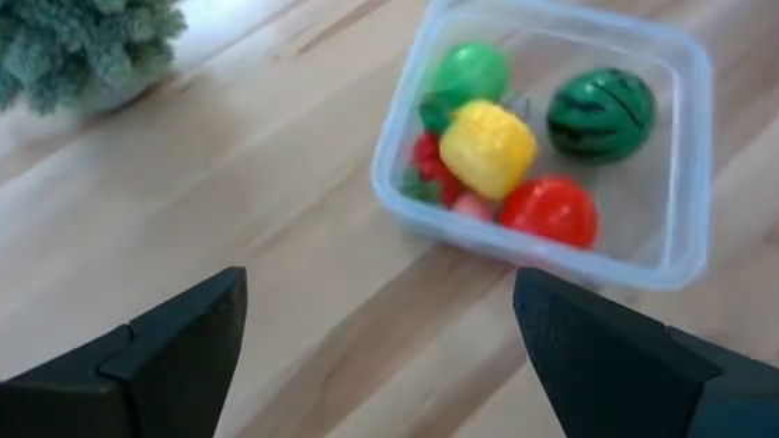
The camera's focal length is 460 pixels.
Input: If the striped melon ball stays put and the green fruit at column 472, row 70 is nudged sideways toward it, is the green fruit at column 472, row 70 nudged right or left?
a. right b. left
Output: a
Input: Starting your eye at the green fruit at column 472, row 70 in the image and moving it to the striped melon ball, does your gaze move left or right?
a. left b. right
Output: b
